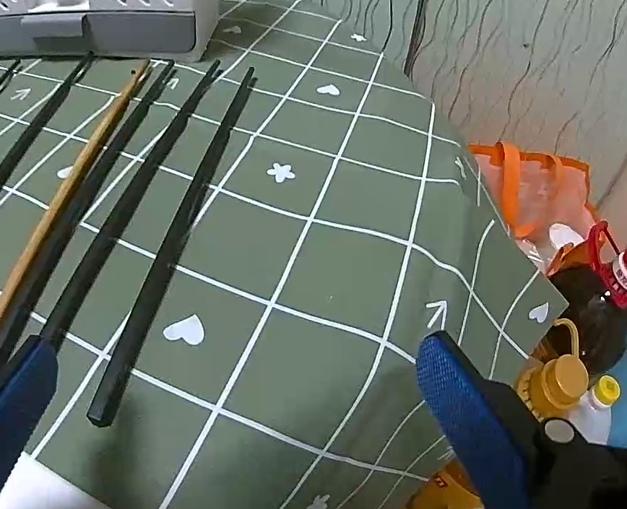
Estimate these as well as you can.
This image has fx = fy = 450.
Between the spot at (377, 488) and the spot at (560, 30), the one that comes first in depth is the spot at (377, 488).
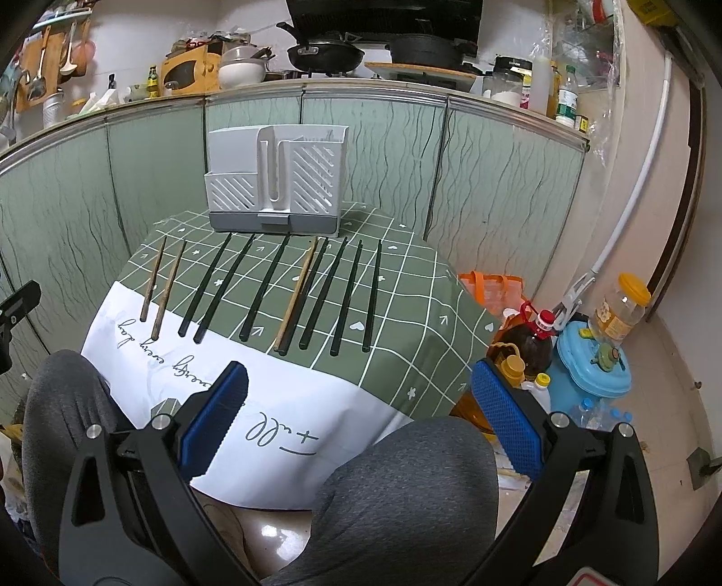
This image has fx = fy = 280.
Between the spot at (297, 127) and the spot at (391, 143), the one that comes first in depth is the spot at (297, 127).
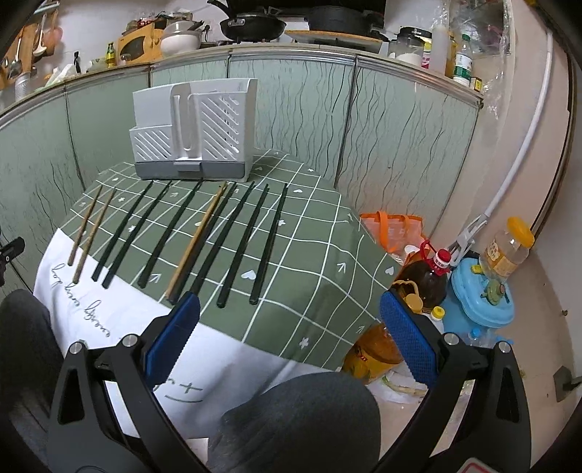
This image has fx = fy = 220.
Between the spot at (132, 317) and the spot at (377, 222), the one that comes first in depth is the spot at (132, 317).
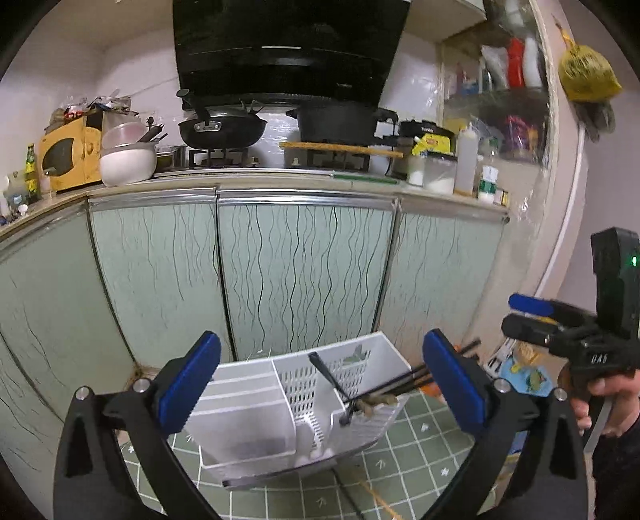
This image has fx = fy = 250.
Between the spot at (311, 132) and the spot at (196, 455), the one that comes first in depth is the spot at (196, 455).
